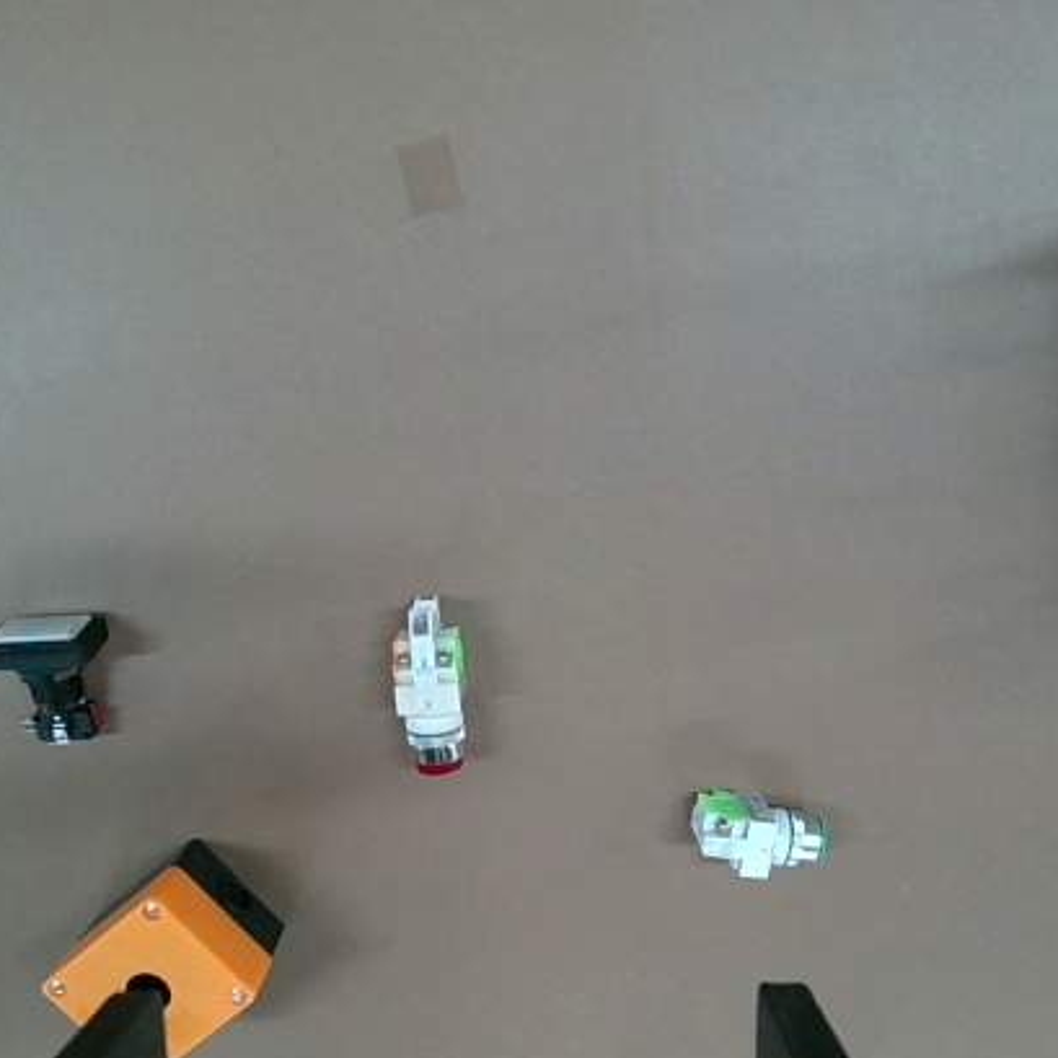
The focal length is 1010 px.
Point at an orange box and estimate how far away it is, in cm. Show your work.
Location: (192, 937)
Opposite edges: (115, 908), (223, 1023)
Size in pixels = √((223 − 115)² + (1023 − 908)²) = 158 px
Actual size ≈ 7.5 cm
Distance from the camera = focal length × actual size ÷ size in pixels = 1010 × 7.5 ÷ 158 = 47.9 cm
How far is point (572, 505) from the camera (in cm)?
48.2
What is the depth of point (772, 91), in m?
0.434
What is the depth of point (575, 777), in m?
0.520
